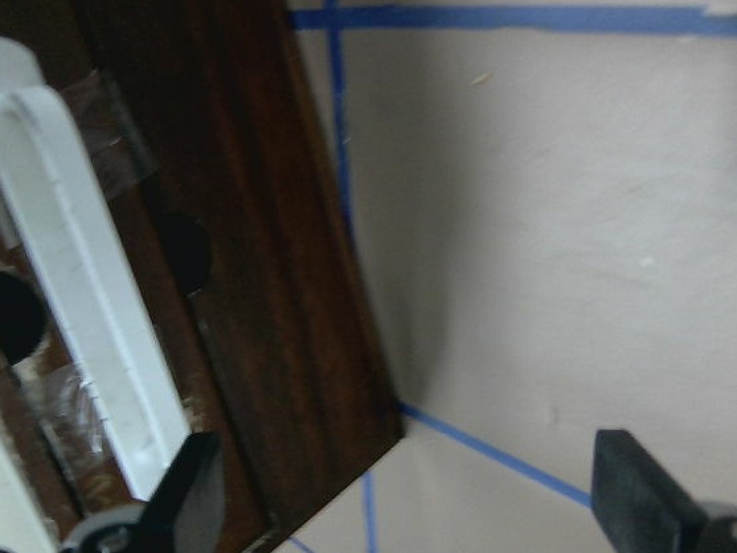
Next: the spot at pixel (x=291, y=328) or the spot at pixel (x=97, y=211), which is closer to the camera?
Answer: spot at pixel (x=97, y=211)
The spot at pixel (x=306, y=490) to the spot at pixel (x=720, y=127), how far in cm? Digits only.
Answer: 26.4
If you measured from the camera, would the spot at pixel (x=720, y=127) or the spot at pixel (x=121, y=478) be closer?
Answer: spot at pixel (x=720, y=127)
